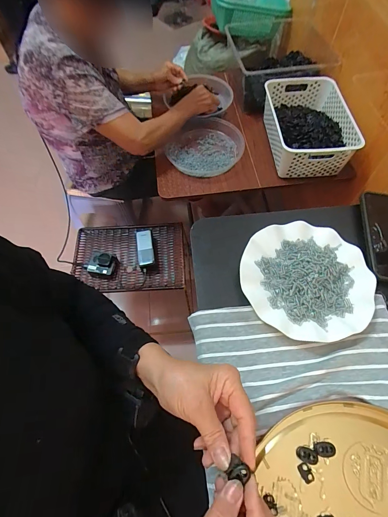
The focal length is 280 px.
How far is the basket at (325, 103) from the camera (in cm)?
81.4
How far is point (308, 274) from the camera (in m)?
0.41
